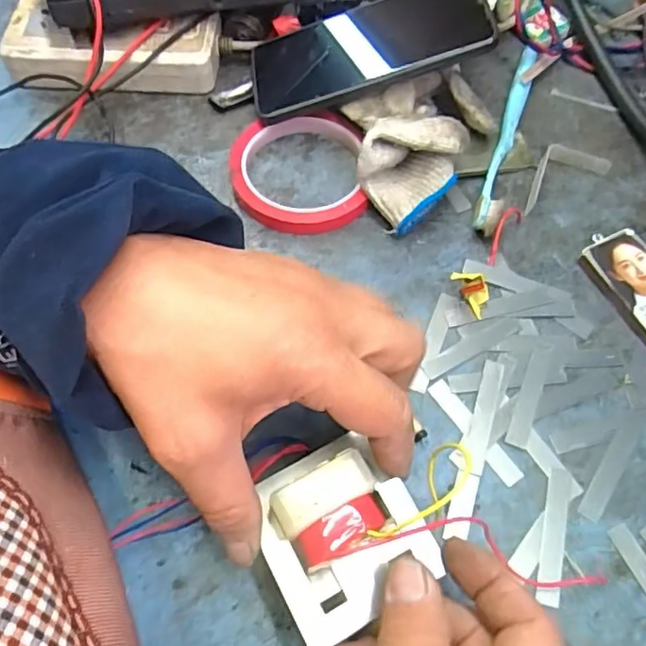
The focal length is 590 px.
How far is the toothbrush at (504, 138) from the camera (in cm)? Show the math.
Edges: (532, 49), (477, 229)
Real span across the view ~ 12.9 cm
Apparent span = sqrt((532 - 477)**2 + (229 - 49)**2) = 188 px
Distance = focal length * real span / apparent span = 590 * 12.9 / 188 = 40.5 cm
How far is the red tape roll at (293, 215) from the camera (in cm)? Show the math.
Edges: (231, 188), (362, 188)
Real span across the view ~ 8.7 cm
Apparent span = 362 - 231 = 131 px
Distance = focal length * real span / apparent span = 590 * 8.7 / 131 = 39.2 cm
